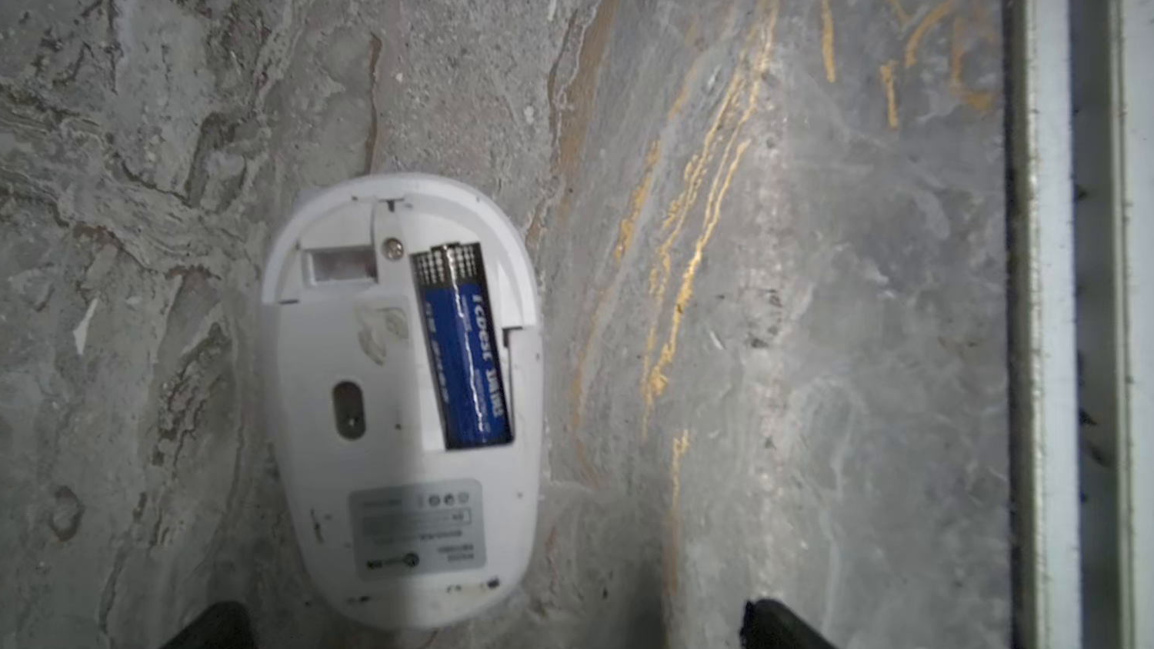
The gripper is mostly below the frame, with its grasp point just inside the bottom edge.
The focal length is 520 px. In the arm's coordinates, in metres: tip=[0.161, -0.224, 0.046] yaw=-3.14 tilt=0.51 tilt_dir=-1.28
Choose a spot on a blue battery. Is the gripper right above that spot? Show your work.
Blue battery: at (463, 347)
Spot straight below the gripper: (516, 583)
Gap right in the picture ≈ -0.010 m
Gap up in the picture ≈ 0.050 m
Picture right, in the arm's axes = (cos(yaw), sin(yaw)) = (cos(-3.14), sin(-3.14)) = (-1.000, -0.002)
Picture up, in the arm's axes = (-sin(yaw), cos(yaw)) = (0.002, -1.000)
Move = gap right · picture right + gap up · picture up = -0.010 · (-1.000, -0.002) + 0.050 · (0.002, -1.000) = (0.010, -0.050) m
Target = tip + move = (0.161, -0.224) + (0.010, -0.050) = (0.171, -0.274) m
Distance to move = √(0.010² + (-0.050)²) = 0.051 m
Lined up (within 0.02 m)? 0.051 ≥ 0.02, so no
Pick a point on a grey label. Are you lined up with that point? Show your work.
Grey label: at (418, 528)
Spot straight below the gripper: (516, 583)
Gap right in the picture ≈ -0.021 m
Gap up in the picture ≈ 0.013 m
Picture right, in the arm's axes = (cos(yaw), sin(yaw)) = (cos(-3.14), sin(-3.14)) = (-1.000, -0.002)
Picture up, in the arm's axes = (-sin(yaw), cos(yaw)) = (0.002, -1.000)
Move = gap right · picture right + gap up · picture up = -0.021 · (-1.000, -0.002) + 0.013 · (0.002, -1.000) = (0.021, -0.013) m
Target = tip + move = (0.161, -0.224) + (0.021, -0.013) = (0.182, -0.237) m
Distance to move = √(0.021² + (-0.013)²) = 0.025 m
Lined up (within 0.02 m)? 0.025 ≥ 0.02, so no
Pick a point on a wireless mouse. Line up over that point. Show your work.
Wireless mouse: at (393, 442)
Spot straight below the gripper: (516, 583)
Gap right in the picture ≈ -0.026 m
Gap up in the picture ≈ 0.031 m
Picture right, in the arm's axes = (cos(yaw), sin(yaw)) = (cos(-3.14), sin(-3.14)) = (-1.000, -0.002)
Picture up, in the arm's axes = (-sin(yaw), cos(yaw)) = (0.002, -1.000)
Move = gap right · picture right + gap up · picture up = -0.026 · (-1.000, -0.002) + 0.031 · (0.002, -1.000) = (0.026, -0.031) m
Target = tip + move = (0.161, -0.224) + (0.026, -0.031) = (0.187, -0.255) m
Distance to move = √(0.026² + (-0.031)²) = 0.040 m
Lined up to begin with (within 0.02 m)? 0.040 ≥ 0.02, so no
